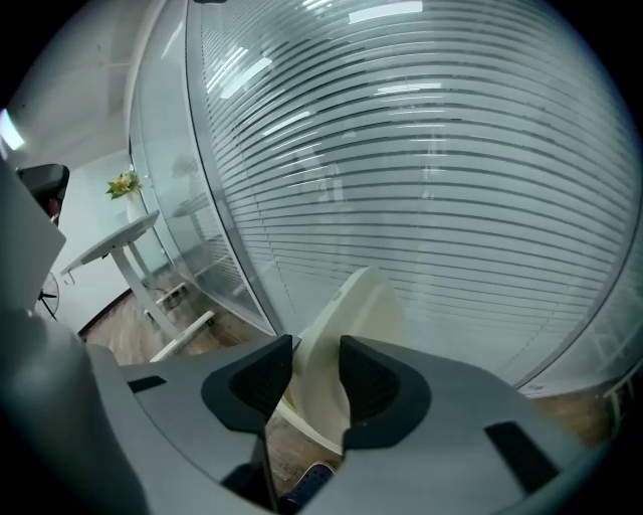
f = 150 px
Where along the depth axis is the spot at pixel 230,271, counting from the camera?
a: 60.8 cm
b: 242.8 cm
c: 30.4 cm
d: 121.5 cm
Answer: a: 60.8 cm
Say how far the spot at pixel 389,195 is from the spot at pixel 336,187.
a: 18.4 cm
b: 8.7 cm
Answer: b: 8.7 cm
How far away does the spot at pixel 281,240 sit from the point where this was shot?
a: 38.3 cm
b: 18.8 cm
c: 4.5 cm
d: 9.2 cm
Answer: a: 38.3 cm
